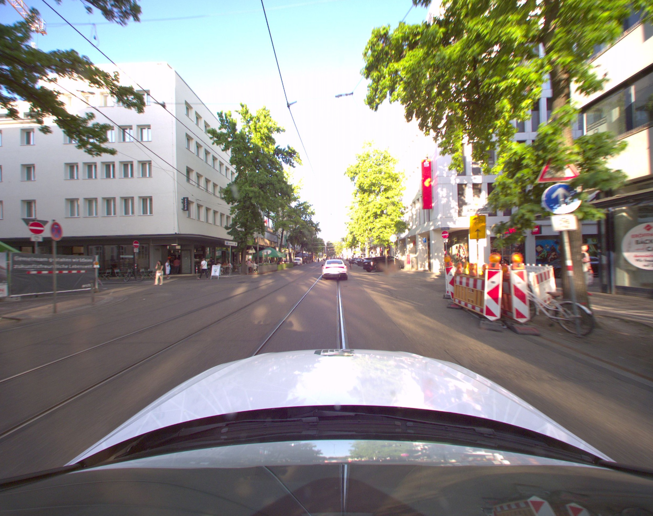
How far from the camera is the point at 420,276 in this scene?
63.2 feet

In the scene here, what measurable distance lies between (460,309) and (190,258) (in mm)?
23837

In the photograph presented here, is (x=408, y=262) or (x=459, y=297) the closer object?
(x=459, y=297)

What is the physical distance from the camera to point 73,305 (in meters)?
9.01

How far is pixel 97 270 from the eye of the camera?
13.5 meters

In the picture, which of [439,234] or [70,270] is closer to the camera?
[70,270]

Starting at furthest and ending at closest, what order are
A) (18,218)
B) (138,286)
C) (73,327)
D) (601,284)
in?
(18,218)
(138,286)
(601,284)
(73,327)

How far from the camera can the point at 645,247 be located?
742cm

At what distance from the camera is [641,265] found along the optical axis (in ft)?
24.8

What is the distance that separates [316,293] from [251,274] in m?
18.1

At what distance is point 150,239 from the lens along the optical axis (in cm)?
2150

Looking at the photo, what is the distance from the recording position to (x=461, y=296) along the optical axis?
727 centimetres

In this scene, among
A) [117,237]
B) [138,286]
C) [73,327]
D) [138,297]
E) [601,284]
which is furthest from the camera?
[117,237]

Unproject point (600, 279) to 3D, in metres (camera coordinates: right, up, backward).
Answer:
(9.60, -0.81, -8.70)

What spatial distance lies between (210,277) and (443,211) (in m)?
20.2

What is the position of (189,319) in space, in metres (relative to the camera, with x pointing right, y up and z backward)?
(-3.79, -1.67, -6.55)

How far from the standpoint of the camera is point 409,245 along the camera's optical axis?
29998 millimetres

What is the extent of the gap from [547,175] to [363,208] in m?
21.9

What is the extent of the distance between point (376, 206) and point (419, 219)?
17.0ft

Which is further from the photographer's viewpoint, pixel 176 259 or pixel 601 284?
pixel 176 259

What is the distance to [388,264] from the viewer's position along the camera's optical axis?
27744 millimetres

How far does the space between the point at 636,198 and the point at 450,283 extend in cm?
513

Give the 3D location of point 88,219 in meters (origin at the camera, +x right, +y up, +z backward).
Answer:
(-21.40, 3.26, -21.53)
